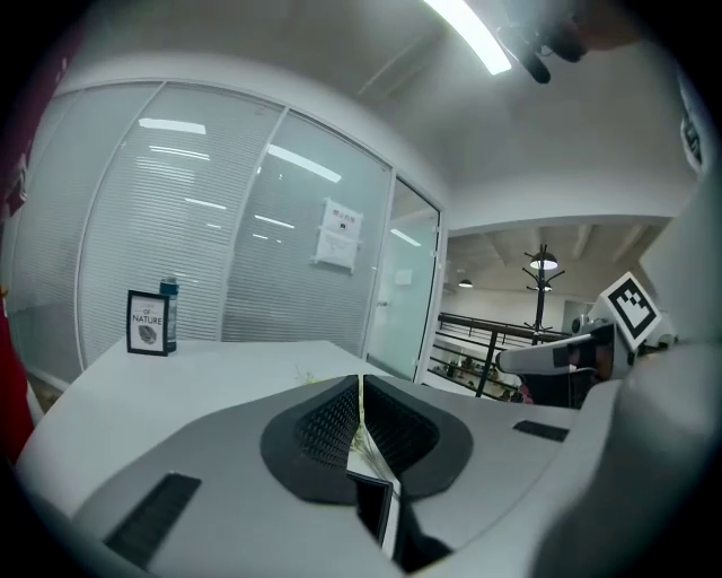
estimated depth of the spot at (413,171) = 1.67 m
more remote of the spot at (272,272) and the spot at (489,166) = the spot at (489,166)
shallower of the spot at (210,349) and the spot at (342,237) = the spot at (210,349)
